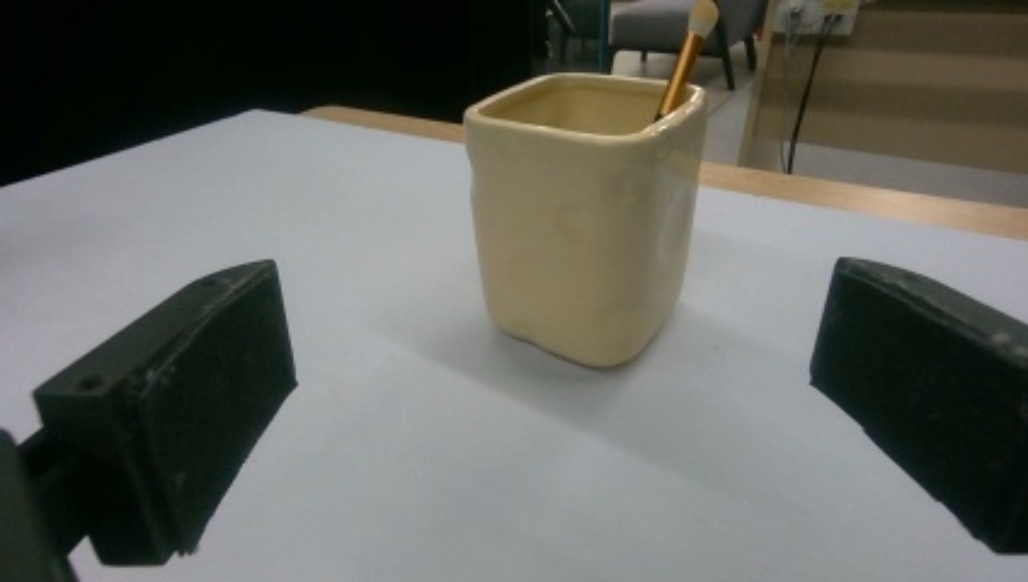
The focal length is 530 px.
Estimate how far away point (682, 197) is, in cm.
22.0
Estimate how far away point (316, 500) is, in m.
0.198
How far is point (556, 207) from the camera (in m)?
0.201
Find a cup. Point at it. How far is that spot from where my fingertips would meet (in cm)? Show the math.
Where the fingertips would meet: pixel (554, 321), depth: about 11.2 cm
Cup: pixel (583, 212), depth: about 19.6 cm
Ahead = object depth - fingertip depth = 19.6 - 11.2 = 8.4 cm
Right of the fingertips: about 1.7 cm
Down from the fingertips: about -3.6 cm
Straight-line distance = sqrt(ahead^2 + right^2 + down^2) = sqrt(8.4^2 + 1.7^2 + (-3.6)^2) = 9.3 cm
